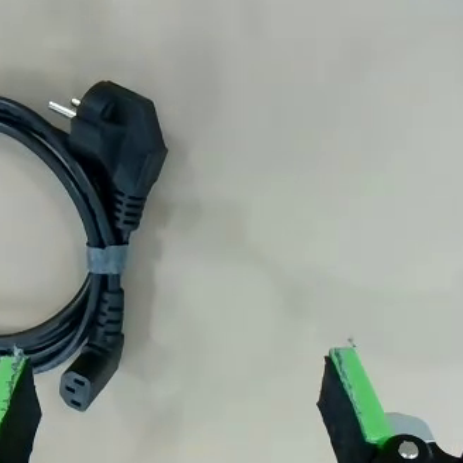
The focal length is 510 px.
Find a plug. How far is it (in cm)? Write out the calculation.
Position in the image: (116, 140)
Edges: (92, 87), (147, 195)
Apparent size = sqrt((147 - 92)^2 + (195 - 87)^2) = 121 px
True size ≈ 5.4 cm
Distance from the camera = focal length * true size / apparent size = 510 * 5.4 / 121 = 22.8 cm
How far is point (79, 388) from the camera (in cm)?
23.1
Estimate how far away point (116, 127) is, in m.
0.210
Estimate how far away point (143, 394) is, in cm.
27.2
